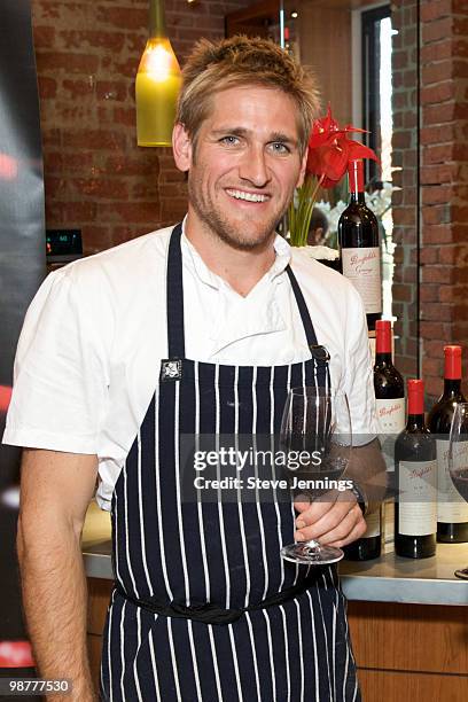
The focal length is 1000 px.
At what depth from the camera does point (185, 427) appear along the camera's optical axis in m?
1.54

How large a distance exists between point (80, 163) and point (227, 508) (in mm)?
3135

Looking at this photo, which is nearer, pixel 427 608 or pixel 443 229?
pixel 427 608

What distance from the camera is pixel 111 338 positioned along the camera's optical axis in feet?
5.00

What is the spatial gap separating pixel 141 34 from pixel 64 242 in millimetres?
1088

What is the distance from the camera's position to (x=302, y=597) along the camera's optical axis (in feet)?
5.24

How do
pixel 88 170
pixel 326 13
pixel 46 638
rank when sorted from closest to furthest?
pixel 46 638 → pixel 88 170 → pixel 326 13

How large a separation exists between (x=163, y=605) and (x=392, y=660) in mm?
529

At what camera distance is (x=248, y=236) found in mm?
1600

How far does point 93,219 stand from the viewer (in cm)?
445

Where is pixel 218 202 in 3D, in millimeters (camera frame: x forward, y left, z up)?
(1595, 25, 237)

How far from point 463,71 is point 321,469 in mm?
3582

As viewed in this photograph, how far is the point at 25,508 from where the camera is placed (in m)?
1.49

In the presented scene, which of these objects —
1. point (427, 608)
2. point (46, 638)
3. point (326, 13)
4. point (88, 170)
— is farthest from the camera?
point (326, 13)

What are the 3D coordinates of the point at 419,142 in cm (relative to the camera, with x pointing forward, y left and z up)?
(471, -87, 98)

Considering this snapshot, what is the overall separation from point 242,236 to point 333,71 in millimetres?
4139

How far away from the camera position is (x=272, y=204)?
159cm

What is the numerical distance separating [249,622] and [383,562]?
0.37 m

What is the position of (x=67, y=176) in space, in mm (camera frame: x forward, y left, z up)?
(4391, 734, 770)

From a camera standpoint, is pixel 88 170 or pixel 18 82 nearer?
pixel 18 82

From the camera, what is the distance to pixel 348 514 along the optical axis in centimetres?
152

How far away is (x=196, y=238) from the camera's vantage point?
65.1 inches

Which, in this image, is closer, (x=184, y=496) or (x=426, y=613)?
(x=184, y=496)
